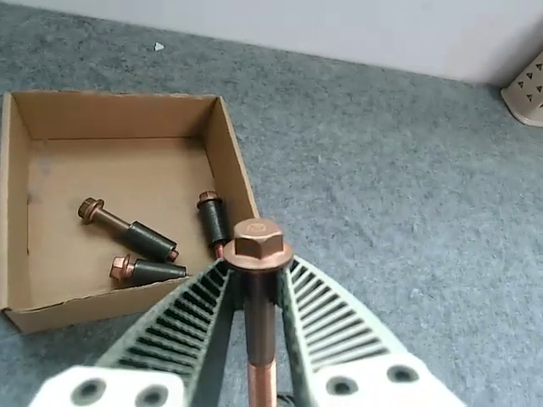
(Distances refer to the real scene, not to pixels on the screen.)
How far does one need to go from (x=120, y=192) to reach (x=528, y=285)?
0.397m

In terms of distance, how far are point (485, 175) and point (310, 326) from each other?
0.450 meters

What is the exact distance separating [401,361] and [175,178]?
27.3 centimetres

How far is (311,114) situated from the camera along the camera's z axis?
1.384 feet

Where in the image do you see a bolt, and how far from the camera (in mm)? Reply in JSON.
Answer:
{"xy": [257, 243], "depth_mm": 110}

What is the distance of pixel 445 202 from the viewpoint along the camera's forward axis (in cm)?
41.3

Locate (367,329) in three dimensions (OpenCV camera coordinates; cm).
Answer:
(2.2, 2.9, 8.7)

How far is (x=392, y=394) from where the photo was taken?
69 mm

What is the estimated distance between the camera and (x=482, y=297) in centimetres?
35.9

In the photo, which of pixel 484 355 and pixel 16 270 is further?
pixel 484 355

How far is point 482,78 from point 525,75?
2.15 inches

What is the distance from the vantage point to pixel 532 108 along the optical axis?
533 millimetres

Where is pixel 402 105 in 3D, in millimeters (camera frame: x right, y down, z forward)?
(165, -124, 484)

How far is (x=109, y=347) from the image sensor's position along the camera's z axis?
24.4cm

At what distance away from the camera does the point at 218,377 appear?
0.311ft

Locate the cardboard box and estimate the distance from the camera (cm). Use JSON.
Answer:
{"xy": [234, 163], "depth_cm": 29.5}

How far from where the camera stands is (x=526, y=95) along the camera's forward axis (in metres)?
0.540

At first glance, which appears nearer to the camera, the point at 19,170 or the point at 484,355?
the point at 19,170

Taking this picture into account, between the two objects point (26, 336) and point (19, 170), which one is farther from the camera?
point (19, 170)
